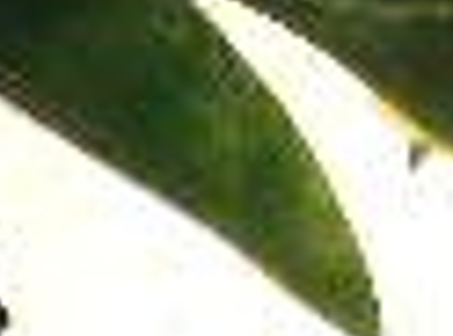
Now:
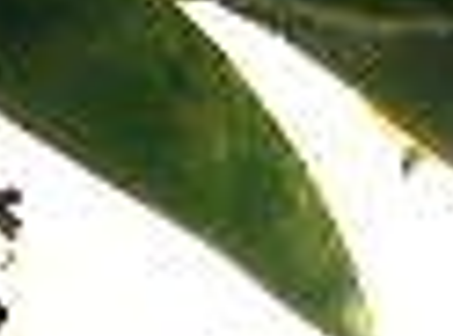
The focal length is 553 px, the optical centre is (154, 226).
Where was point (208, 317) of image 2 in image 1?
[151, 252]
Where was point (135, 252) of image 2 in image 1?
[71, 192]
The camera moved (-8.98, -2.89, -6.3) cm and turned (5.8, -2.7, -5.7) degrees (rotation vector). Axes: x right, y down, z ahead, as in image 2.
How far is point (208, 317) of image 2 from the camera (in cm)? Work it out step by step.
In image 1: (151, 252)
Lens distortion: small
With the camera's turn undone = (151, 252) rotated by (-5.8, 2.7, 5.7) degrees = (172, 309)
Shift in x = 172 - 208 = -36 px
Pixels from centre = 172 - 154 = 18 px
Depth = (focal length * move right - pixels from centre * move ahead) / shift = (553 * (-8.98) - 18 * (-6.3)) / (-36) = (-4965.94 - (-113.4)) / (-36) = -4852.54 / (-36) = 134.8 cm
